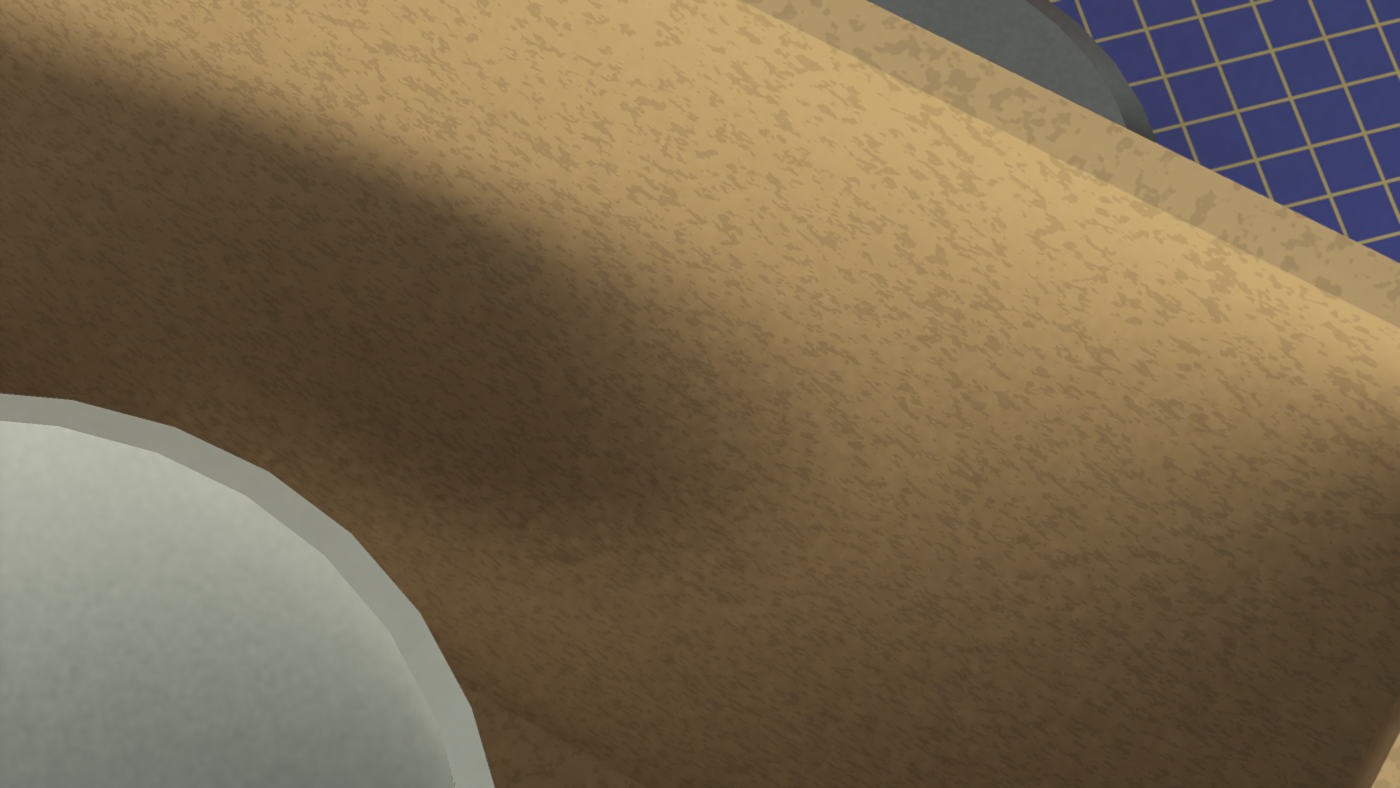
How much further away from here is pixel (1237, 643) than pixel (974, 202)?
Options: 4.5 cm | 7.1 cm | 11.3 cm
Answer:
4.5 cm
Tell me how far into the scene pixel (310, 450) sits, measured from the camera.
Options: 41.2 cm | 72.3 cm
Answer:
41.2 cm
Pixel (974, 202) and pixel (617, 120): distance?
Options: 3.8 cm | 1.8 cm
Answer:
3.8 cm
